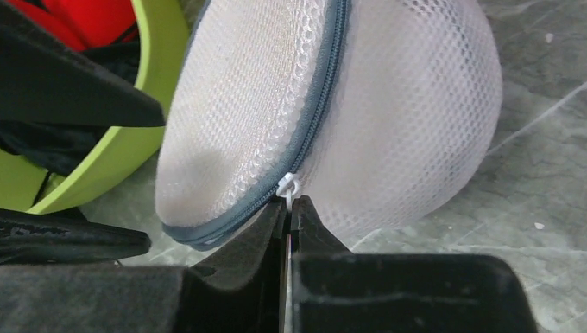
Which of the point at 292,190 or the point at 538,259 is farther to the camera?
the point at 538,259

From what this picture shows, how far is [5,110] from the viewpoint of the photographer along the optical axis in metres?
0.151

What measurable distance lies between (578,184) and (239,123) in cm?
18.4

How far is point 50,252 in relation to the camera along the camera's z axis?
0.396 ft

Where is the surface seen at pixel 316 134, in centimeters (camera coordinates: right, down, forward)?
(0.8, -1.1, 12.6)

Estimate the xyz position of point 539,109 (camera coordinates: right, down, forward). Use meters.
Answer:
(0.142, -0.033, 0.208)

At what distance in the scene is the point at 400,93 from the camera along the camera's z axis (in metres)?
0.139

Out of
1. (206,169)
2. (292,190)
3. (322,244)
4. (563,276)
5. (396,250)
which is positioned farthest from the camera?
(396,250)

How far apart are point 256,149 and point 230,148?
0.022m

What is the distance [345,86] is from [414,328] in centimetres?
10.7

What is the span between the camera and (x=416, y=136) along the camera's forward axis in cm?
14.8

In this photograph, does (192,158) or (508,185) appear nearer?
(192,158)

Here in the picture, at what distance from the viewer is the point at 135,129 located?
0.980 feet

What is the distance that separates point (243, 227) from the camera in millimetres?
139

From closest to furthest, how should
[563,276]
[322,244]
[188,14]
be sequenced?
[322,244] < [563,276] < [188,14]

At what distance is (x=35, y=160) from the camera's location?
1.174 feet

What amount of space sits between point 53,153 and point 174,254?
0.147 meters

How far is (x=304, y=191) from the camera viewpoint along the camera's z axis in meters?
0.136

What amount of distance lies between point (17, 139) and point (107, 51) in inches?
4.64

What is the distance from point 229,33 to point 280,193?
4.03 inches

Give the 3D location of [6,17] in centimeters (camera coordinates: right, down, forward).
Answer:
(-9.3, -4.8, 12.2)

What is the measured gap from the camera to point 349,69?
0.420ft

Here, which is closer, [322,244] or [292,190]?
[322,244]
